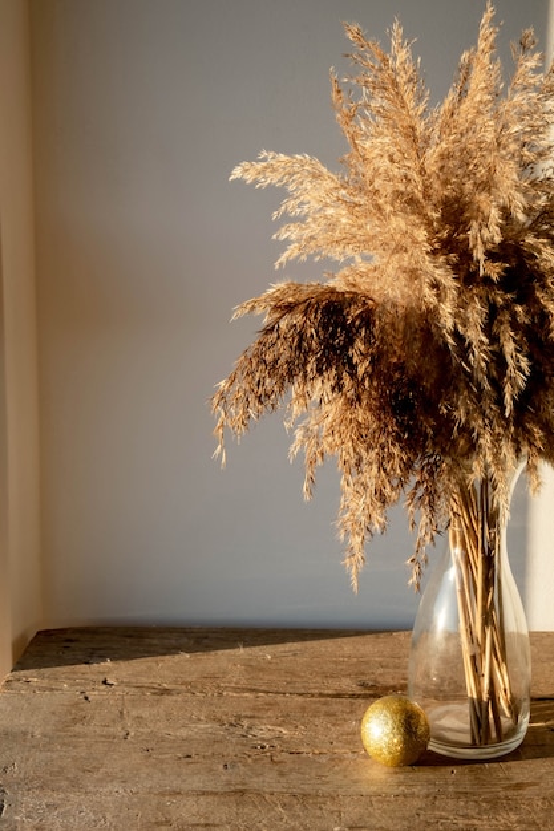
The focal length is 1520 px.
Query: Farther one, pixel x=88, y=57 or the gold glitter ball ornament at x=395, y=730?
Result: Pixel x=88, y=57.
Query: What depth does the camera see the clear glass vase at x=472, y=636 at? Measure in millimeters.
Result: Around 1318 millimeters.
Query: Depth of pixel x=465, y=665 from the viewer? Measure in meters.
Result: Around 1.322 meters.
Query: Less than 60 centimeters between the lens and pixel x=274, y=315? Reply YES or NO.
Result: NO.
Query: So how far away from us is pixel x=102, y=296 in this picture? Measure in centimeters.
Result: Around 165.7 centimeters.
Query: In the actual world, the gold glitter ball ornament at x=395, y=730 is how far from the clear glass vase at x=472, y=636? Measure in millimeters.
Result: Around 107 millimeters.
